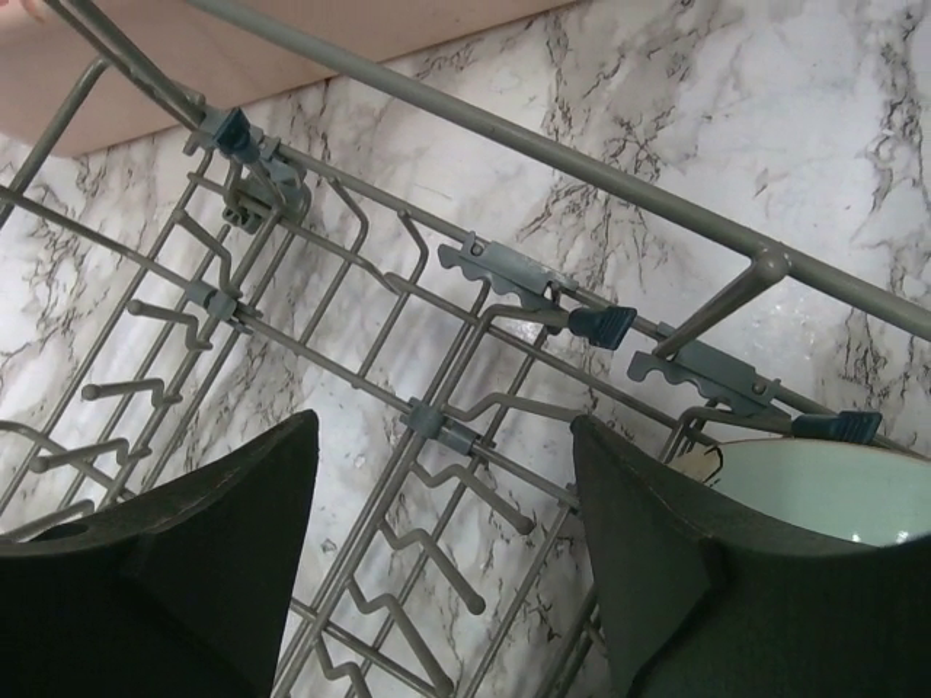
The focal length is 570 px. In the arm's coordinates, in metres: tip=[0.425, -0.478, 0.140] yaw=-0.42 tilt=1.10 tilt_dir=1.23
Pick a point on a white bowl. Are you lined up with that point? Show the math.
White bowl: at (841, 490)
Where the gripper would land if lowered straight down: (485, 449)
Gap right in the image ≈ 0.091 m
Gap up in the image ≈ -0.016 m
Image right, in the arm's axes = (cos(yaw), sin(yaw)) = (cos(-0.42), sin(-0.42)) = (0.913, -0.408)
Image up, in the arm's axes = (-sin(yaw), cos(yaw)) = (0.408, 0.913)
Move = gap right * image right + gap up * image up = 0.091 * (0.913, -0.408) + (-0.016) * (0.408, 0.913) = (0.077, -0.052) m
New position = tip + move = (0.425, -0.478) + (0.077, -0.052) = (0.502, -0.530) m
Length of the move = sqrt(0.077^2 + (-0.052)^2) = 0.093 m
Lined up (within 0.02 m)? 0.093 >= 0.02, so no
